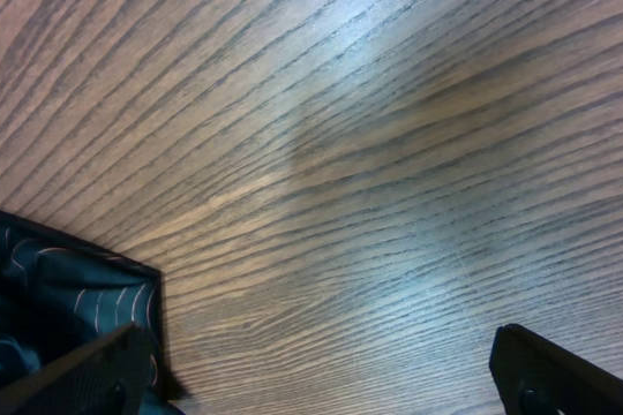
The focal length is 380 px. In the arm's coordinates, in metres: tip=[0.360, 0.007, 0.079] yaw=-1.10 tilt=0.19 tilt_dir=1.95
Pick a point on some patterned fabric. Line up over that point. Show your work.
Patterned fabric: pixel (49, 289)
Going straight down, the gripper lands at: (357, 207)
Error right in the image: about -0.174 m
Error up in the image: about -0.061 m
Image right, in the arm's axes = (cos(yaw), sin(yaw)) = (cos(-1.10), sin(-1.10)) = (0.454, -0.891)
Image up, in the arm's axes = (-sin(yaw), cos(yaw)) = (0.891, 0.454)
Move = error right * image right + error up * image up = -0.174 * (0.454, -0.891) + (-0.061) * (0.891, 0.454) = (-0.133, 0.127) m
Goal = tip + move = (0.360, 0.007) + (-0.133, 0.127) = (0.227, 0.134) m
Distance to move = sqrt((-0.133)^2 + 0.127^2) = 0.184 m
Lined up before moving (within 0.02 m)? 0.184 >= 0.02, so no
